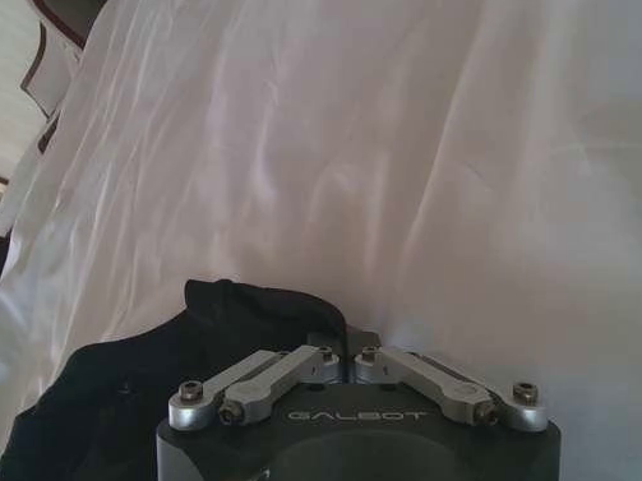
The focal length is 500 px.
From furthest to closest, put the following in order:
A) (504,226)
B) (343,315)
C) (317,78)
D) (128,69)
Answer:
(128,69) > (317,78) > (343,315) > (504,226)

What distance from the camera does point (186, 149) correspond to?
0.41 meters

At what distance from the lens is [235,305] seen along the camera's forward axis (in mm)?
257

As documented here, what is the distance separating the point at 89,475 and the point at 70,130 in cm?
78.5

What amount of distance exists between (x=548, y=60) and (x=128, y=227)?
355mm

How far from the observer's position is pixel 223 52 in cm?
44.5

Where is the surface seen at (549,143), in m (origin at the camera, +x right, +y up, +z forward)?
(0.082, 0.035, 0.179)

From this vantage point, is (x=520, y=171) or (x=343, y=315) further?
(x=343, y=315)

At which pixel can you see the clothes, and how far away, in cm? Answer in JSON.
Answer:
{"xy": [218, 324], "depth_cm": 26.5}

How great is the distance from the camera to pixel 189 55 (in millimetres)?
521

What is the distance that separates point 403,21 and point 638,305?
0.645 ft

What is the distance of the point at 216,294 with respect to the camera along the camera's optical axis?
10.53 inches

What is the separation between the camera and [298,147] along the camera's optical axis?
0.969ft

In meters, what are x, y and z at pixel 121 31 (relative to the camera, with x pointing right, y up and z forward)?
(-0.385, 0.405, 0.943)

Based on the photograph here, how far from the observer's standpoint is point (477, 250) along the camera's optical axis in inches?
7.22

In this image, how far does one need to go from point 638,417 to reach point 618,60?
11.6 centimetres

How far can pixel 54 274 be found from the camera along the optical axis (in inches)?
23.45

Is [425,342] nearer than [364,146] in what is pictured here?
Yes
